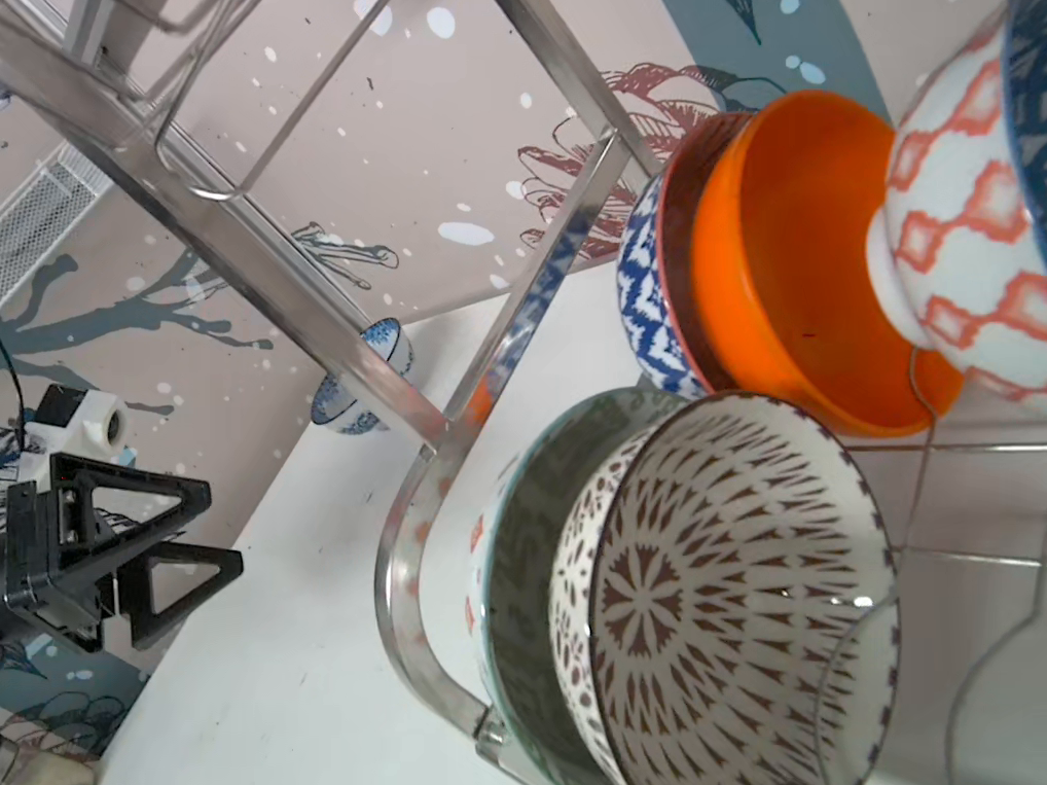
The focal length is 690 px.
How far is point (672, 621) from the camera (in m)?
0.227
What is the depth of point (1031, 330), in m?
0.157
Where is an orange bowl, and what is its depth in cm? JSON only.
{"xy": [772, 168], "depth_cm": 24.0}
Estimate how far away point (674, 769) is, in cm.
19.9
